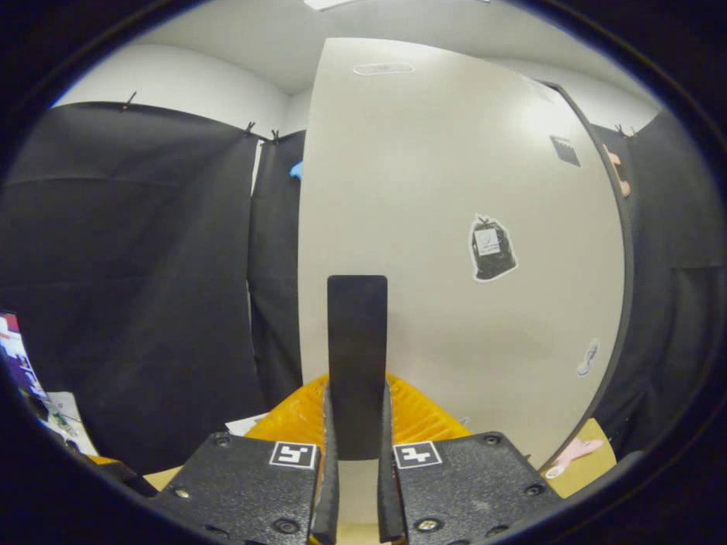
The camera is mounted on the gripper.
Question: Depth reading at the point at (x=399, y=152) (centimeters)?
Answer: From where the picture was taken, the point at (x=399, y=152) is about 15.7 centimetres away.

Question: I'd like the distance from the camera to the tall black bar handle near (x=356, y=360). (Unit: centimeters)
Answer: The depth of the tall black bar handle near (x=356, y=360) is 12.9 centimetres.

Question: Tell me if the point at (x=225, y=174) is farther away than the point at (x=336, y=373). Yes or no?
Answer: Yes.

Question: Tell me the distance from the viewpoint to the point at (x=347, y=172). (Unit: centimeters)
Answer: In camera coordinates, the point at (x=347, y=172) has a depth of 16.4 centimetres.

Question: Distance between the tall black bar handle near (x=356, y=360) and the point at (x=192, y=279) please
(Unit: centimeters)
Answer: The distance of the tall black bar handle near (x=356, y=360) from the point at (x=192, y=279) is about 89.2 centimetres.

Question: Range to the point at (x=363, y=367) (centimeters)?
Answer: The point at (x=363, y=367) is at a depth of 12.8 centimetres.

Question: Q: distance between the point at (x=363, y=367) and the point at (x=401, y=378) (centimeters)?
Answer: Straight-line distance, the point at (x=363, y=367) to the point at (x=401, y=378): 4.2 centimetres.

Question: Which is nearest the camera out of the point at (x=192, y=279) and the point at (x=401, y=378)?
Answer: Between the point at (x=192, y=279) and the point at (x=401, y=378), the one that comes first in depth is the point at (x=401, y=378).

